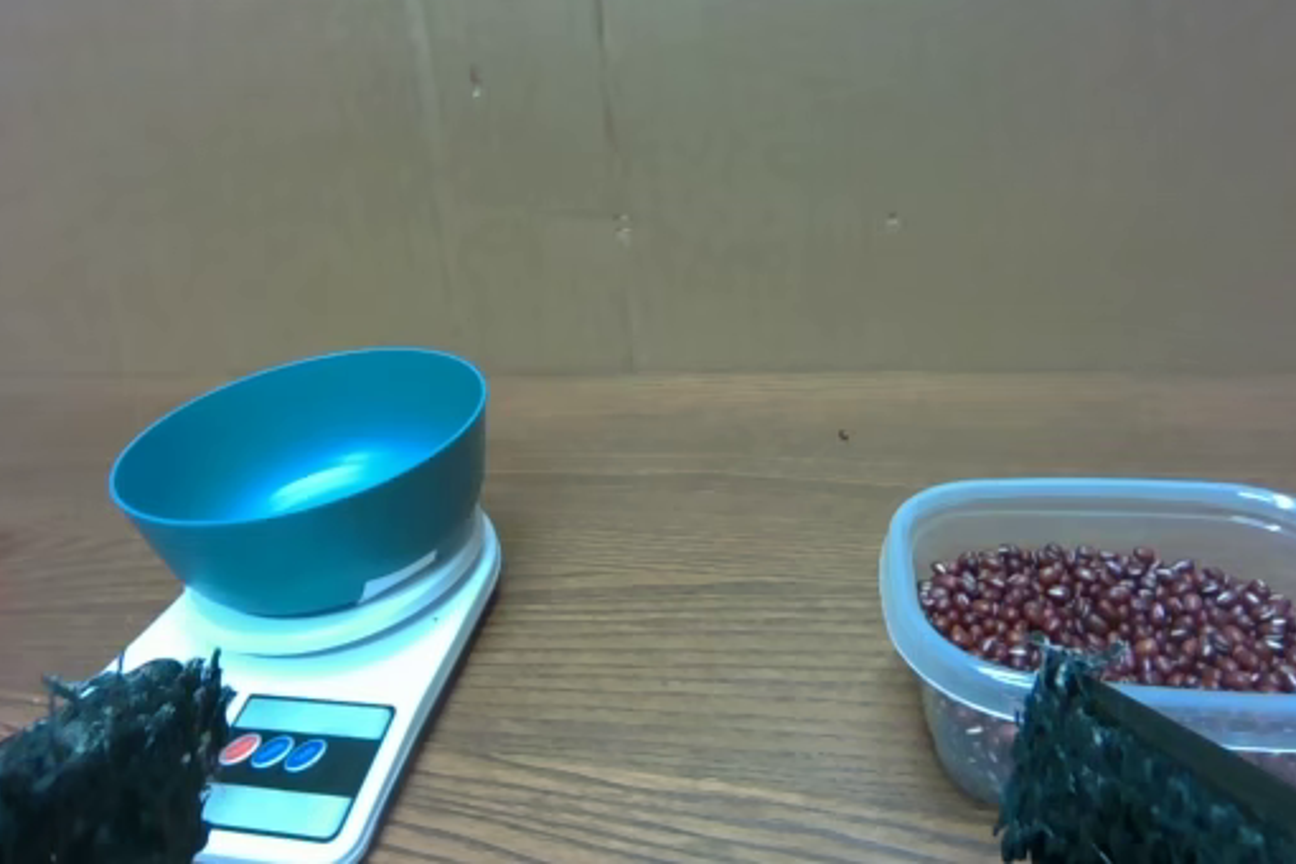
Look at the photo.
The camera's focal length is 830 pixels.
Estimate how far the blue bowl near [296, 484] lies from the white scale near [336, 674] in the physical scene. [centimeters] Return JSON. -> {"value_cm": 13.4}
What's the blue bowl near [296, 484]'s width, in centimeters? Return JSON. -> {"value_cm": 13.9}
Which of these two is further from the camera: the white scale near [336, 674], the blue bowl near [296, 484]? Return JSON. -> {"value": "blue bowl"}
